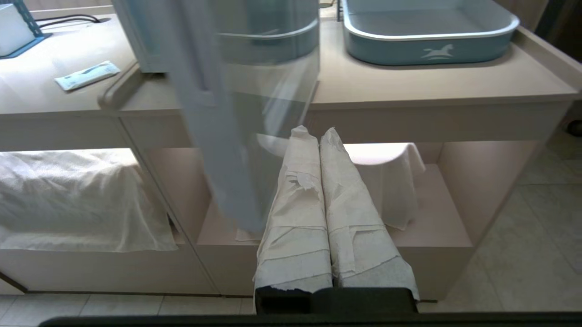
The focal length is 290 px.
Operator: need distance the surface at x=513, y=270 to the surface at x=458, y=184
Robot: roughly 592 millimetres
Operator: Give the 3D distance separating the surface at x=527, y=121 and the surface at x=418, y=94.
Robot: roughly 212 millimetres
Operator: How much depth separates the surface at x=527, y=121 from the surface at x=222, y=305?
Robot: roughly 628 millimetres
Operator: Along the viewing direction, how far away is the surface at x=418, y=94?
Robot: roughly 527 millimetres
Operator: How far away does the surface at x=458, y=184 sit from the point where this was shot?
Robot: roughly 921 millimetres
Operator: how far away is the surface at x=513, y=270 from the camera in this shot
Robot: roughly 1186 millimetres
